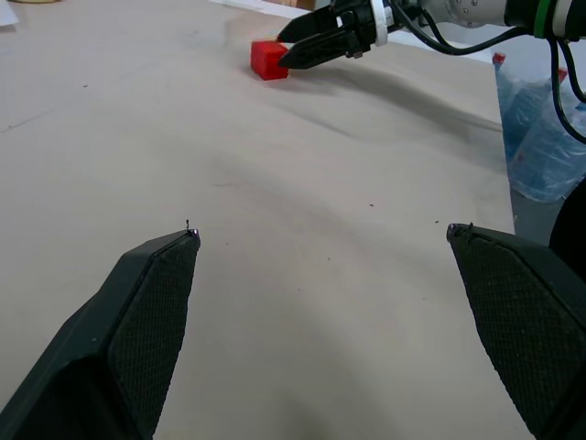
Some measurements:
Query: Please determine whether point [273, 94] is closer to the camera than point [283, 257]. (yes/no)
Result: no
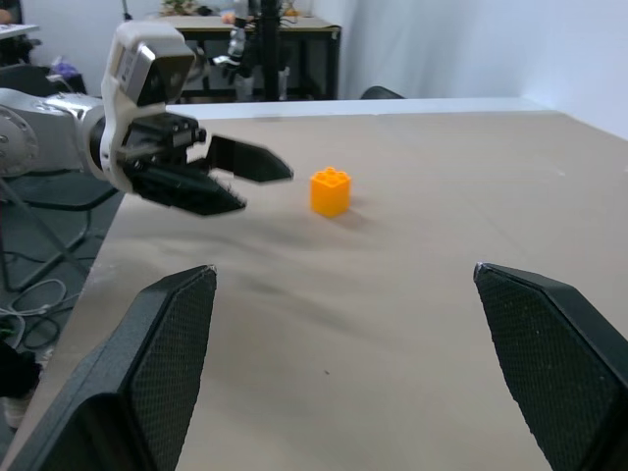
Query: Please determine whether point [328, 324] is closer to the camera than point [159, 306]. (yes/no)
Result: no
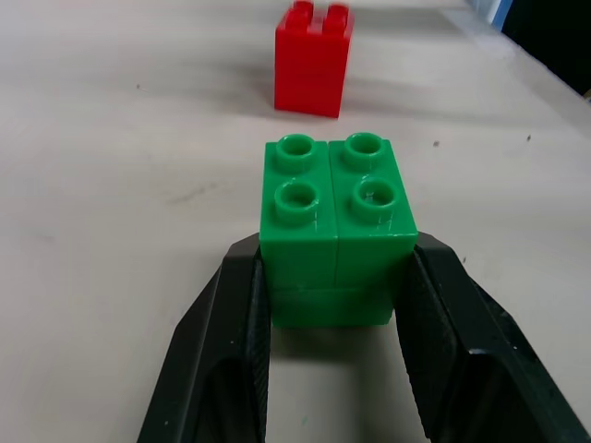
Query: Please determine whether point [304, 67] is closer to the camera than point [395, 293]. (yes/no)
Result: no
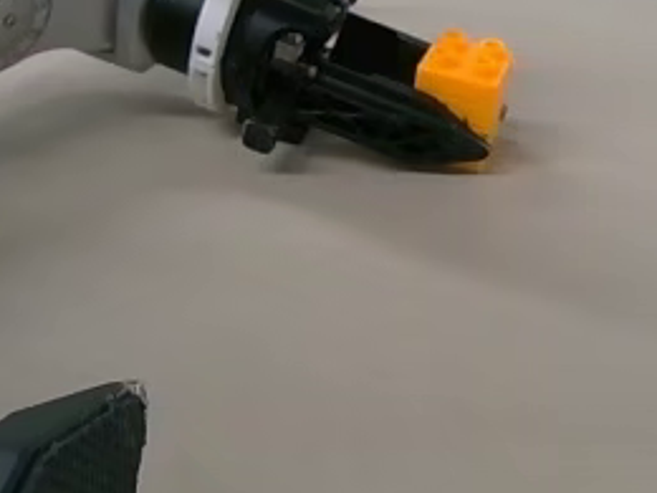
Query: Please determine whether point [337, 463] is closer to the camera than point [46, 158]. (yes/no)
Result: yes
